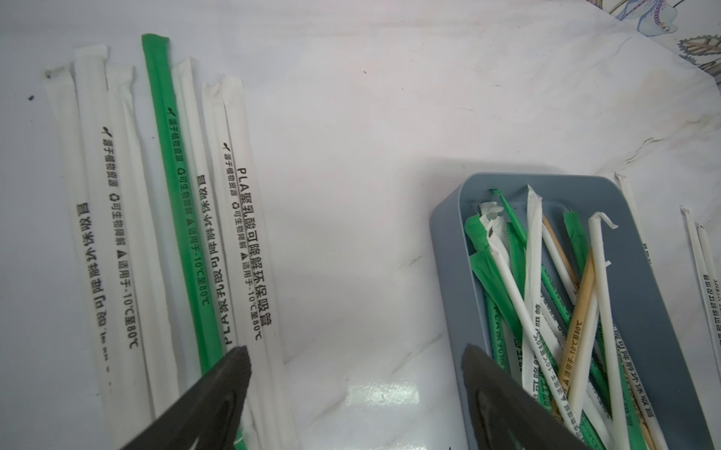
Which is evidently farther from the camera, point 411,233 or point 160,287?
point 411,233

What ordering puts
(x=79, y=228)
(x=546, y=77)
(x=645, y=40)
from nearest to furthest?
(x=79, y=228), (x=546, y=77), (x=645, y=40)

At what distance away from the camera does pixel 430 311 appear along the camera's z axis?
180 millimetres

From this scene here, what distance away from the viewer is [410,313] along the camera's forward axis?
175mm

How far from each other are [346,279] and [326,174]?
0.070 meters

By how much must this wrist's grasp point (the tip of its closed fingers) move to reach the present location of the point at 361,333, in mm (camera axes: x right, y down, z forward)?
(2, 17, 66)

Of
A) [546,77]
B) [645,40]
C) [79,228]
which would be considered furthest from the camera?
[645,40]

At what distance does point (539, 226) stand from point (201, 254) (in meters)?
0.229

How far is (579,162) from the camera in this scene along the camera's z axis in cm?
28.5

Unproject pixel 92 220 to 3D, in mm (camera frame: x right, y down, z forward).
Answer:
(-138, 0, 131)

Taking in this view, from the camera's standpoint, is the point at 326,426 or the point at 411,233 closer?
the point at 326,426

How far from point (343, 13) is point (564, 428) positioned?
282 millimetres

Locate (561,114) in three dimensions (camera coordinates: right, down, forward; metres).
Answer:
(0.243, -0.118, 0.299)

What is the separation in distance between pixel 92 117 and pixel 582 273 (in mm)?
356

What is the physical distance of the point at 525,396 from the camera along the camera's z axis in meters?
0.069

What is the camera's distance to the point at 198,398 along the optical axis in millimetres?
68

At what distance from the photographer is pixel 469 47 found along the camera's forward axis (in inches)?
10.78

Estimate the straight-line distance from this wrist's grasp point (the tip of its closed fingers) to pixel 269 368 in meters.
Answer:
0.071

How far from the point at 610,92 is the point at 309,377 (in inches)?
19.82

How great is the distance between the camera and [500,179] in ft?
0.606

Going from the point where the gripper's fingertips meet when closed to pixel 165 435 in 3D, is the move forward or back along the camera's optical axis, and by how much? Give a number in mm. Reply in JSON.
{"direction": "back", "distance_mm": 37}

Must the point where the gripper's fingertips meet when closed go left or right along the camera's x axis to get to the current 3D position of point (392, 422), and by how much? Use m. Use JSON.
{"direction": "right", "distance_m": 0.022}

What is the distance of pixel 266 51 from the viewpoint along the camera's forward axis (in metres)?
0.190

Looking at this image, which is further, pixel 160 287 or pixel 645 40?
pixel 645 40

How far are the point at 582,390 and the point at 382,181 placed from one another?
192 mm

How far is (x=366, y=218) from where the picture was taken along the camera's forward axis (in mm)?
182

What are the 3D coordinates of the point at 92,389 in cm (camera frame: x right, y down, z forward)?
(-12.2, 7.3, 11.6)
